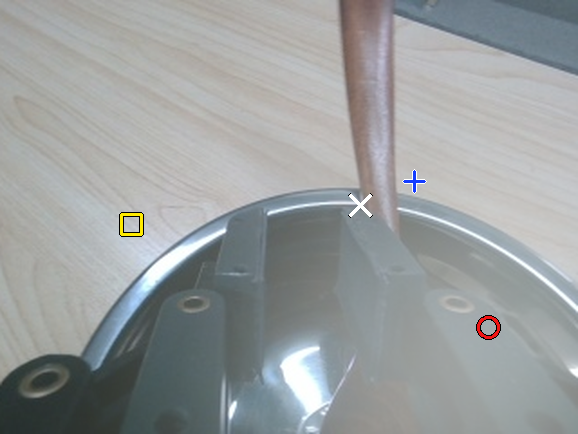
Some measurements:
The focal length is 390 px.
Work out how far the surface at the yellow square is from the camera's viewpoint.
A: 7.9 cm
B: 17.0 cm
B
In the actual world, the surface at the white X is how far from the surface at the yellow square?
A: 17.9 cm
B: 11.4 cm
B
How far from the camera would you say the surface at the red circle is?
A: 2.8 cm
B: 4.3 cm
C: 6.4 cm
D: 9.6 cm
C
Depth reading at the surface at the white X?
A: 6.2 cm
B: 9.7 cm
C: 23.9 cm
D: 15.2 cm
B
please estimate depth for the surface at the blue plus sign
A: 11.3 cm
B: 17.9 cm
B
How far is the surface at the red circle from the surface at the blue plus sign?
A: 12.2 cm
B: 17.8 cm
A
